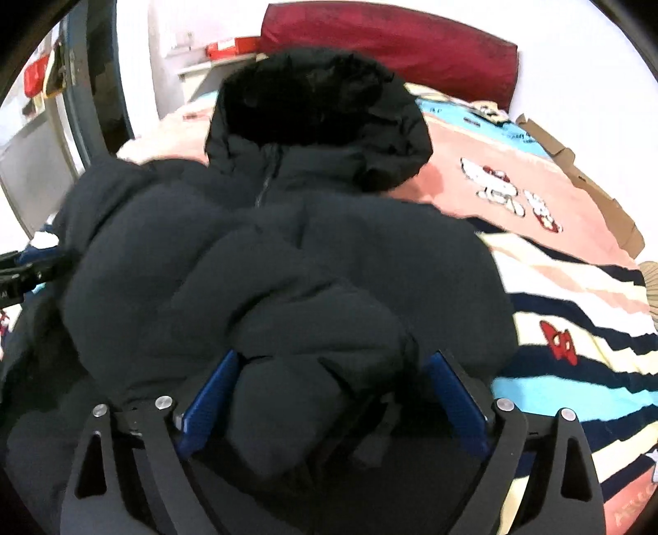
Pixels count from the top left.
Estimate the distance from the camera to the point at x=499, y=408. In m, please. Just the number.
0.062
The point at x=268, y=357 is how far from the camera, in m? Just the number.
0.102
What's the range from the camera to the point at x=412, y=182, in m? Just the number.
0.384
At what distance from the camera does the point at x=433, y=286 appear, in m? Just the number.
0.147
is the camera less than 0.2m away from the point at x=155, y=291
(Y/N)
Y.
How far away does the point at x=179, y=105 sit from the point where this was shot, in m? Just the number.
0.941
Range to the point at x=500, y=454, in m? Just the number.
0.043
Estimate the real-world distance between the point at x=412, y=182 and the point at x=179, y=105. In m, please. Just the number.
1.375
